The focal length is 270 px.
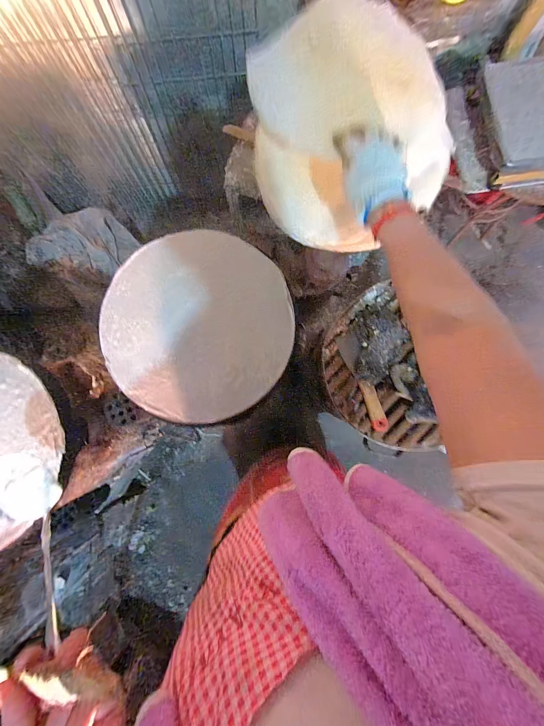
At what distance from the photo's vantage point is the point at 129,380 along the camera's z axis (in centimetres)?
52.0

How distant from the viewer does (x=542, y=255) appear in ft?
5.051

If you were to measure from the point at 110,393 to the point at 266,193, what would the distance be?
1.946 ft

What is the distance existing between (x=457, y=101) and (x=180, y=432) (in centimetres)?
169.9

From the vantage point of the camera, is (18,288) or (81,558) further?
(18,288)

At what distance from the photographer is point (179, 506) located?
139.6 centimetres

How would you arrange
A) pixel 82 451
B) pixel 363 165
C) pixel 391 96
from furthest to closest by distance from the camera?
pixel 82 451
pixel 391 96
pixel 363 165

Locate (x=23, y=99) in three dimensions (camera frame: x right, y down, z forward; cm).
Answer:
(-89.7, -95.2, 97.1)

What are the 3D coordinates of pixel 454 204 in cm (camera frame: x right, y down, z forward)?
(88.1, -76.5, 129.8)

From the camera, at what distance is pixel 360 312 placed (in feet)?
2.050

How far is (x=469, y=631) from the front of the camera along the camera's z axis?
126 mm

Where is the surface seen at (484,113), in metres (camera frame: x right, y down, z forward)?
(0.697, -0.815, 0.879)

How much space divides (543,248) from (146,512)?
257.2 centimetres

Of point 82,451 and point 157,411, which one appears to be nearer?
point 157,411

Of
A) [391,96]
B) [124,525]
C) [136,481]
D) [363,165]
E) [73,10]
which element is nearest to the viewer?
[363,165]

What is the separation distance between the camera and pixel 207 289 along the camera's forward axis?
0.521 m

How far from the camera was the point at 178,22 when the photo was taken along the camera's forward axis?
0.803m

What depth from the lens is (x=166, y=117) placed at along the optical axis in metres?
1.041

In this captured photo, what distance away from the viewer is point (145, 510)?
132.2cm

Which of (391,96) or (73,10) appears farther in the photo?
(73,10)

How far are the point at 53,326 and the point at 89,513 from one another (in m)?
1.018

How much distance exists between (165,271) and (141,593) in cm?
148.9

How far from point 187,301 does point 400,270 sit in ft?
1.231
